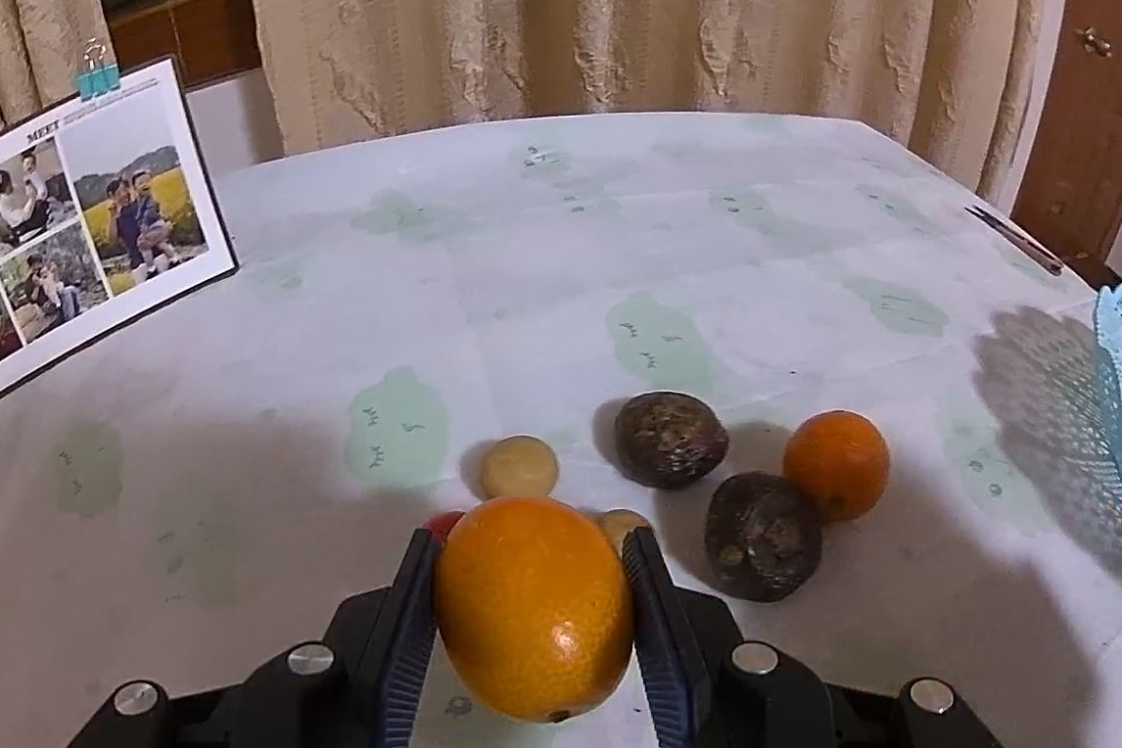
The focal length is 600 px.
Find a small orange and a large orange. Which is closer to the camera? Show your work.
Small orange: at (834, 457), depth ≈ 17.9 cm
Large orange: at (530, 582), depth ≈ 9.6 cm
Compare the depths: 9.6 < 17.9
Closer to the camera: large orange
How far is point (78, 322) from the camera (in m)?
0.281
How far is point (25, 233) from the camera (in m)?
0.245
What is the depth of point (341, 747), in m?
0.064
